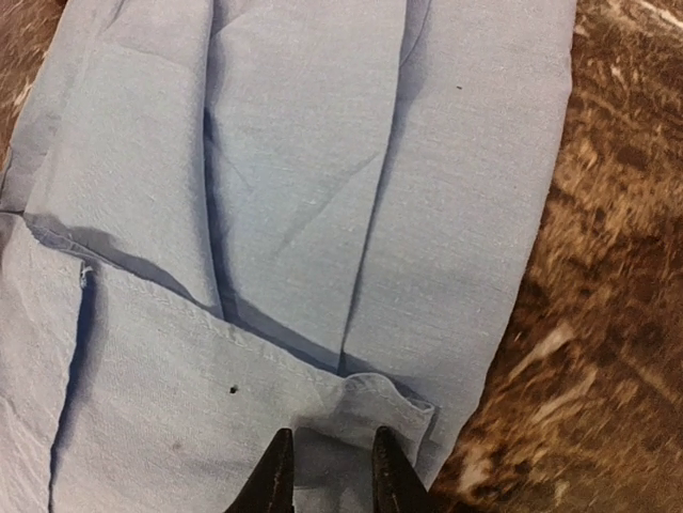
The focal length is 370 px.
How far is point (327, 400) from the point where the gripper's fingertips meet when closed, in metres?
0.013

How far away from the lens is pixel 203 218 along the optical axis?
10.9cm

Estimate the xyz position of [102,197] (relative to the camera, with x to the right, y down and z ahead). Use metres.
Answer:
(-0.089, -0.023, 0.121)

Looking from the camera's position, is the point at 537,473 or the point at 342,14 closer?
the point at 537,473

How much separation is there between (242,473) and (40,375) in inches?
4.18

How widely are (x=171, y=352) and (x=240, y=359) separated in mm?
25

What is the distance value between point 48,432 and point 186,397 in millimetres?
89

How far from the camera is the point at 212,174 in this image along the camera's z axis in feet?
0.369

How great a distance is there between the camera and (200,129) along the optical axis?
114 millimetres

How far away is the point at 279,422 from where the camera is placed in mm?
96

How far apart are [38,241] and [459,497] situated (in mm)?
189

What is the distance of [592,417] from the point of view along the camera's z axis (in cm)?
8.3

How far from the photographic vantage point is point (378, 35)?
103 millimetres

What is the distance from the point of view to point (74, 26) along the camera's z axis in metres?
0.152

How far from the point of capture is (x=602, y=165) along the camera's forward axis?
0.091 metres

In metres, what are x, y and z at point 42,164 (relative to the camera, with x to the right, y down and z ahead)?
(-0.151, -0.049, 0.145)

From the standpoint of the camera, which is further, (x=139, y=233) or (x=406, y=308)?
(x=139, y=233)

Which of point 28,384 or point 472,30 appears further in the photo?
point 28,384

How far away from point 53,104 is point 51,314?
0.118 m

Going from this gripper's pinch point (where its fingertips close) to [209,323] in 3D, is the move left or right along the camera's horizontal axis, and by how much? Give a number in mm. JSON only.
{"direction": "left", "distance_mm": 37}

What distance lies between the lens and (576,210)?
0.302 ft

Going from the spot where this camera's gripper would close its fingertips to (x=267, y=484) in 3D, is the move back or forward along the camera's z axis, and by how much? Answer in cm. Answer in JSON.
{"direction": "back", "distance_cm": 2.8}

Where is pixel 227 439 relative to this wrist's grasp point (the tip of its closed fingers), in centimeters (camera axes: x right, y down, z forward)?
(-3.2, 0.3, 0.4)

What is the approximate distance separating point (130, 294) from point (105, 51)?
12.6 cm

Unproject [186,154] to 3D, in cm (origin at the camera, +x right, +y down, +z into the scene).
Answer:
(-4.9, -3.4, 11.3)
